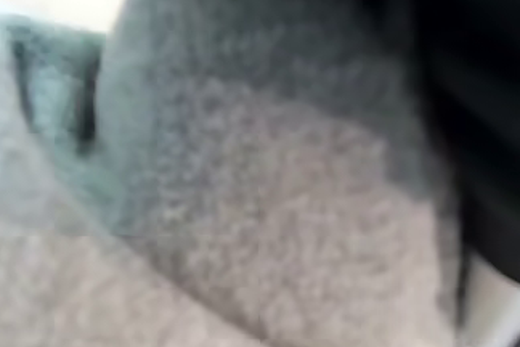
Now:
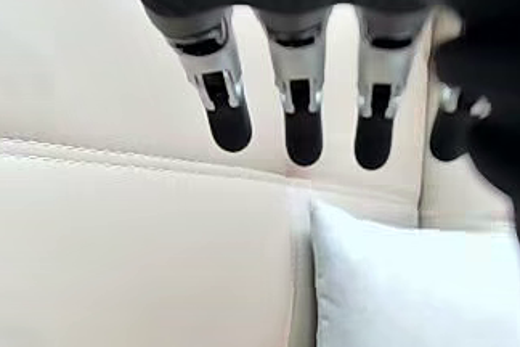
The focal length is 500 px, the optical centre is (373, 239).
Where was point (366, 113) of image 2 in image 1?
moved
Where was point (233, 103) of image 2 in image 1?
moved
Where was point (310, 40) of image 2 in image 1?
moved
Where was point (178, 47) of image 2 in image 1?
moved
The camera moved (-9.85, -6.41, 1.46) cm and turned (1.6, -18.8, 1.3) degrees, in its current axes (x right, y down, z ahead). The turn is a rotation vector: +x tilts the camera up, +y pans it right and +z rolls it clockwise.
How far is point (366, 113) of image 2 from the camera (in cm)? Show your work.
Match in image 1: it moved, so can't triangulate
Estimated depth ≈ 16.9 cm
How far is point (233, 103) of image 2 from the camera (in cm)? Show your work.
Match in image 1: it moved, so can't triangulate
Estimated depth ≈ 16.2 cm
